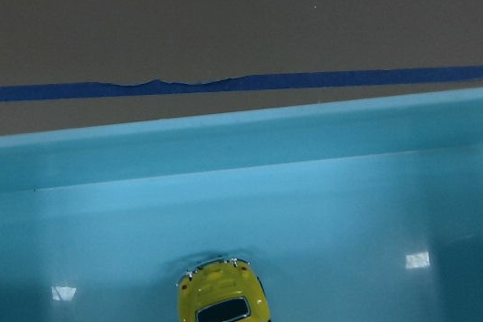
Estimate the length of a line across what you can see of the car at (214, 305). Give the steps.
Real size ≈ 4.6 cm
Edge pixels: (178, 305), (268, 305)
Apparent size = 268 − 178 = 90 px
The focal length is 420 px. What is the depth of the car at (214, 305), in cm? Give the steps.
Depth = focal length × real size ÷ apparent size = 420 × 4.6 ÷ 90 = 21.5 cm
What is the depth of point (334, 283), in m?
0.24
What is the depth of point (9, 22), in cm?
27.5
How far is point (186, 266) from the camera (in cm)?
23.9
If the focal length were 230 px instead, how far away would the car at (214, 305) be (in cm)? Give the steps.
Depth = focal length × real size ÷ apparent size = 230 × 4.6 ÷ 90 = 11.8 cm
